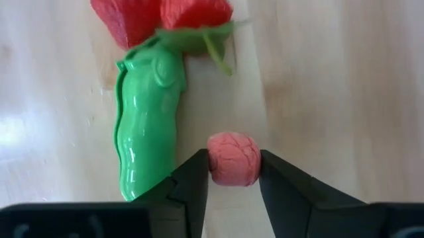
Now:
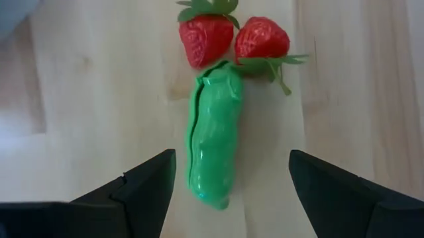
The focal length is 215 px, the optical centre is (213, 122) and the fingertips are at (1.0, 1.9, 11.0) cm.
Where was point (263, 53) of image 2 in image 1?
[193, 23]
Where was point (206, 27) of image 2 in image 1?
out of view
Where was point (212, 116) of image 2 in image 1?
[140, 108]
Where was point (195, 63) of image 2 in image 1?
[122, 41]
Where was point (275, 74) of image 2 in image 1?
[214, 49]
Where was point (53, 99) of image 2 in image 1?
out of view
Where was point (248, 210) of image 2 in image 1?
[209, 221]
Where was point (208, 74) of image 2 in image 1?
[133, 56]
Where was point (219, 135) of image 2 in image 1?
[149, 131]
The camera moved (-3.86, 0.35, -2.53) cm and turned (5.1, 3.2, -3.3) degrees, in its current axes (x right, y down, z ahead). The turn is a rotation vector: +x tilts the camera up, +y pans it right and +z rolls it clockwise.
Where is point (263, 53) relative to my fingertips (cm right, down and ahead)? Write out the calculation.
In image 1: (193, 23)
Lens distortion: small
Without the rotation = (193, 23) rotated by (-5.1, -3.2, 3.3) degrees = (187, 44)
Disparity in x = 187 - 263 = -76 px
Pixels from centre = 187 - 213 = -26 px
Depth = (focal length * move right - pixels from centre * move ahead) / disparity = (215 * (-3.86) - (-26) * (-2.53)) / (-76) = (-829.9 - 65.78) / (-76) = -895.68 / (-76) = 11.8 cm
Right of the camera = (x - centre x) * depth / focal length = (263 - 213) * 11.8 / 215 = 2.7 cm
Down from the camera = (y - centre y) * depth / focal length = (53 - 122) * 11.8 / 215 = -3.8 cm
From the fingertips = (right, down, depth) - fingertips = (2.7, -3.8, 11.8) - (1.0, 1.9, 11.0) = (1.7, -5.7, 0.8) cm
If I closed now, would that point be between the fingertips? no
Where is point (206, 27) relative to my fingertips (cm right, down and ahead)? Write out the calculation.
In image 1: out of view, so can't triangulate
Depth ~ 11.7 cm
Right of the camera = (x - centre x) * depth / focal length = (206 - 213) * 11.7 / 215 = -0.4 cm
Down from the camera = (y - centre y) * depth / focal length = (27 - 122) * 11.7 / 215 = -5.2 cm
From the fingertips = (right, down, depth) - fingertips = (-0.4, -5.2, 11.7) - (1.0, 1.9, 11.0) = (-1.4, -7.1, 0.7) cm
If I closed now, would that point be between the fingertips? no
